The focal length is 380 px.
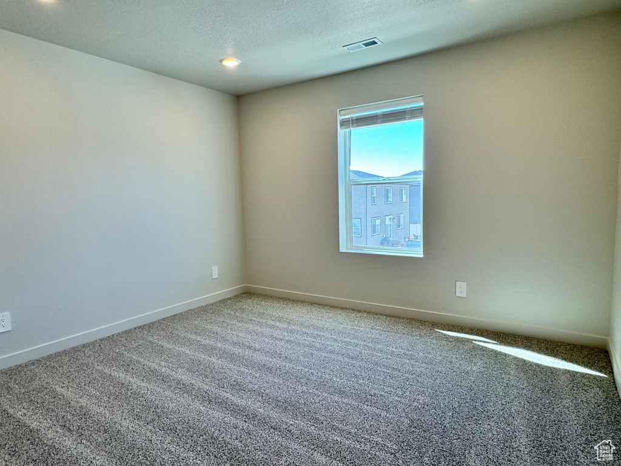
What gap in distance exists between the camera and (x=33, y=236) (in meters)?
2.67

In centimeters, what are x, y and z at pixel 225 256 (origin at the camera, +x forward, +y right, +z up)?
(420, -94, -27)

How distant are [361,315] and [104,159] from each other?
2.59 meters

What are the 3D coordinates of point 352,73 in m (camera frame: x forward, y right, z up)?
(3.50, 0.39, 1.49)

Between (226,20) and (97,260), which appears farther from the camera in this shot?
(97,260)

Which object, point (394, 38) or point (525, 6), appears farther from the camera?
point (394, 38)

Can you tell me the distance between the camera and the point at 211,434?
1746 millimetres

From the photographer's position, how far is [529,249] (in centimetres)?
280

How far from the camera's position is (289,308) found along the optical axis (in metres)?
3.76

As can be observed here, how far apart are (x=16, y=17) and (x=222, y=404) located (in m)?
2.62

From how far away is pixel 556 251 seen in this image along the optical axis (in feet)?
8.86

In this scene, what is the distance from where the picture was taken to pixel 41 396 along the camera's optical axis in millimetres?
2131

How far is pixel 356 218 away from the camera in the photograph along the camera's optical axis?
3754 millimetres

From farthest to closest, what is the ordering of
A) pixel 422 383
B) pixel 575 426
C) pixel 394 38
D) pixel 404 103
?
pixel 404 103 → pixel 394 38 → pixel 422 383 → pixel 575 426

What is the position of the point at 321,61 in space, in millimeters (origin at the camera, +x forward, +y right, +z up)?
(3221, 91, 1464)

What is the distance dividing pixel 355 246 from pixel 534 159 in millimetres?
1712

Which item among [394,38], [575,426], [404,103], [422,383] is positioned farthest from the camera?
[404,103]

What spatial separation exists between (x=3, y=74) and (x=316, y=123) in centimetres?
244

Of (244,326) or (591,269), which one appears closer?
(591,269)

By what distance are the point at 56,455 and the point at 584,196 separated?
335cm

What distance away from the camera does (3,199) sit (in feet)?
8.26

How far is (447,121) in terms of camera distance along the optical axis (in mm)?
3074

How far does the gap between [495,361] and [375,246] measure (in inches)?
59.2
